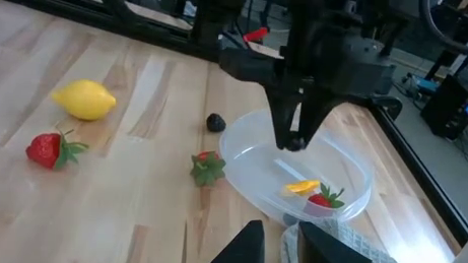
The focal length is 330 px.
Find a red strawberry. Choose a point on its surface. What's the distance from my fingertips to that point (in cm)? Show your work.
Where the fingertips would meet: at (291, 235), depth ≈ 10.9 cm
Red strawberry: at (50, 150), depth ≈ 29.0 cm
Ahead = object depth − fingertip depth = 29.0 − 10.9 = 18.1 cm
Right of the fingertips ≈ -19.4 cm
Down from the fingertips ≈ -4.3 cm
Distance = √(ahead² + right² + down²) = √(18.1² + (-19.4)² + (-4.3)²) = 26.9 cm
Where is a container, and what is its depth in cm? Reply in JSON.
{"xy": [264, 168], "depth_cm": 40.8}
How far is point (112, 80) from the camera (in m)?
0.45
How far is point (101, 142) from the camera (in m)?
0.35
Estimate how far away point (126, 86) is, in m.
0.45
